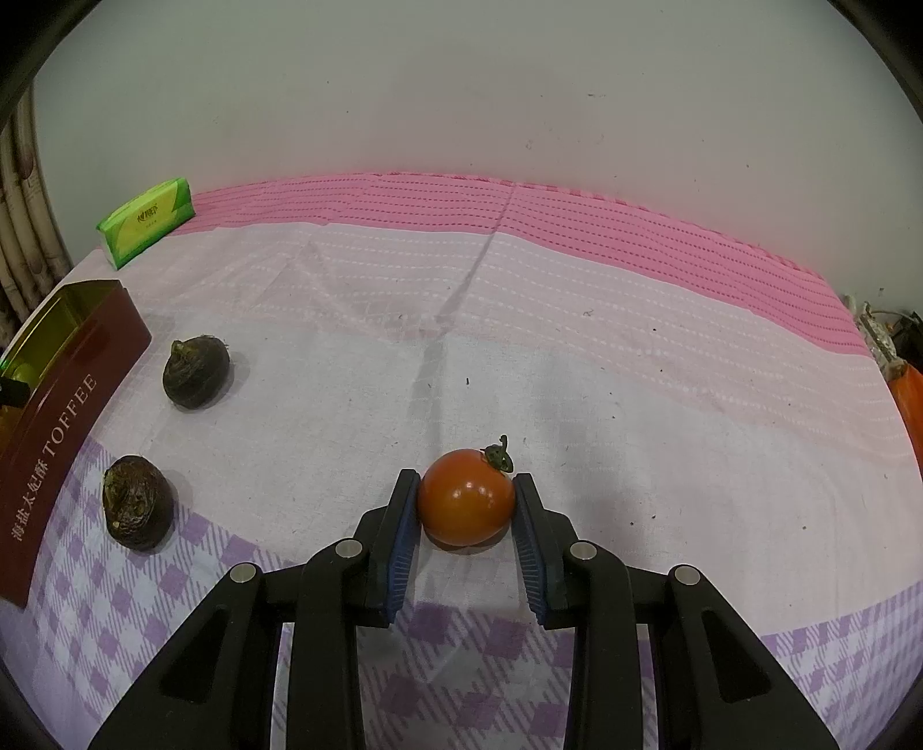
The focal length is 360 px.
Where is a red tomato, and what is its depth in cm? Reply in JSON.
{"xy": [466, 505], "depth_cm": 10.1}
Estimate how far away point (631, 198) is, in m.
0.329
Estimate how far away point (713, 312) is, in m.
0.217
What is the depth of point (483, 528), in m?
0.102
